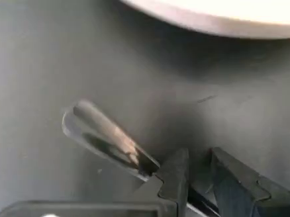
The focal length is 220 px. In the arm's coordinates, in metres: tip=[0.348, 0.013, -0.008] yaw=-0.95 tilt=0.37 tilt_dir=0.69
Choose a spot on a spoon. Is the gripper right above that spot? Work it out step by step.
Spoon: pixel (107, 143)
Spot straight below the gripper: (197, 156)
Gap right in the picture ~ -0.045 m
Gap up in the picture ~ 0.006 m
Picture right, in the arm's axes = (cos(yaw), sin(yaw)) = (cos(-0.95), sin(-0.95)) = (0.582, -0.813)
Picture up, in the arm's axes = (-sin(yaw), cos(yaw)) = (0.813, 0.582)
Move = gap right * picture right + gap up * picture up = -0.045 * (0.582, -0.813) + 0.006 * (0.813, 0.582) = (-0.021, 0.040) m
Target = tip + move = (0.348, 0.013) + (-0.021, 0.040) = (0.327, 0.053) m
Length of the move = sqrt((-0.021)**2 + 0.040**2) = 0.045 m
Lined up (within 0.02 m)? 0.045 >= 0.02, so no
